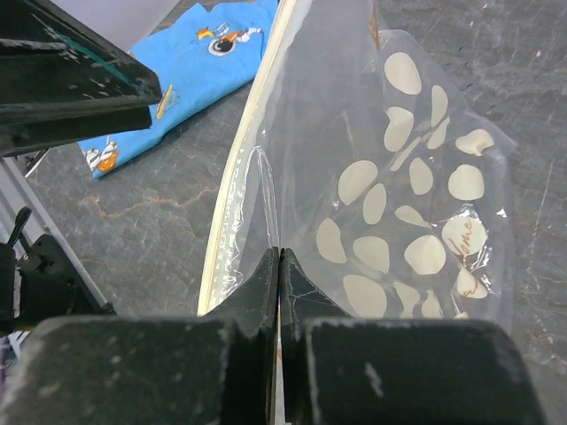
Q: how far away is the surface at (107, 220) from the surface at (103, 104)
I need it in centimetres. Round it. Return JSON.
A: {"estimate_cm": 34}
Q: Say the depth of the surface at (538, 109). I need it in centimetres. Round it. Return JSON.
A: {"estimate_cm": 31}
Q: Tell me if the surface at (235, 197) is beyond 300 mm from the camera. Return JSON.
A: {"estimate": false}
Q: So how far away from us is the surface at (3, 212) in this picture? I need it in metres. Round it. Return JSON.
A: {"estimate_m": 0.50}
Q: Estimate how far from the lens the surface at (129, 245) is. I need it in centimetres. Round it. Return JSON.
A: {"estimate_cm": 40}
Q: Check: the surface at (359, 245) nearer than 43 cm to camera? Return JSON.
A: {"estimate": true}
